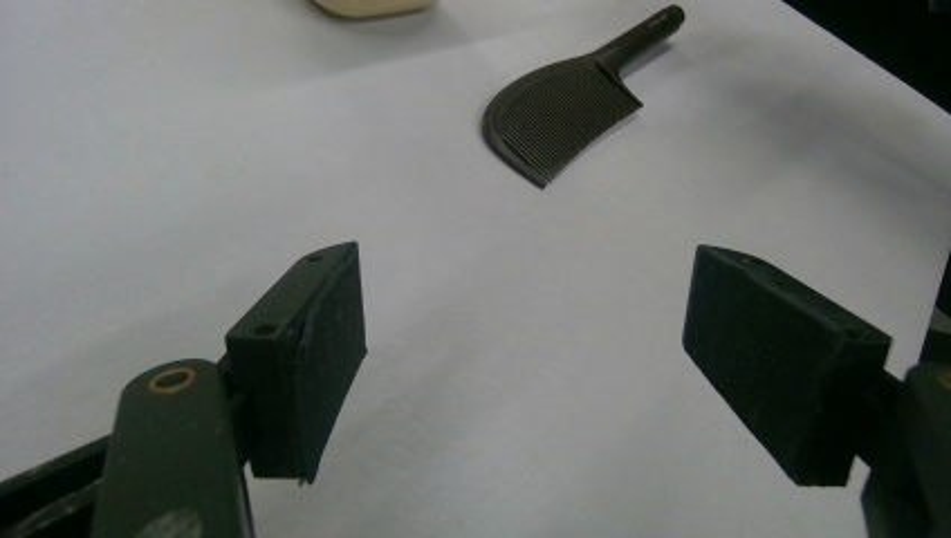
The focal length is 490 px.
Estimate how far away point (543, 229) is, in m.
0.212
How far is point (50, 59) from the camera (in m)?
0.182
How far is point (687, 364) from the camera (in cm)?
19.6
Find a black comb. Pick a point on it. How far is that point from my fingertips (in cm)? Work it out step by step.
Where the fingertips would meet: pixel (519, 277), depth ~ 11.2 cm
Black comb: pixel (557, 108), depth ~ 25.5 cm
Ahead = object depth - fingertip depth = 25.5 - 11.2 = 14.3 cm
Right of the fingertips ~ 3.3 cm
Down from the fingertips ~ -8.6 cm
Straight-line distance = sqrt(ahead**2 + right**2 + down**2) = sqrt(14.3**2 + 3.3**2 + (-8.6)**2) = 17.0 cm
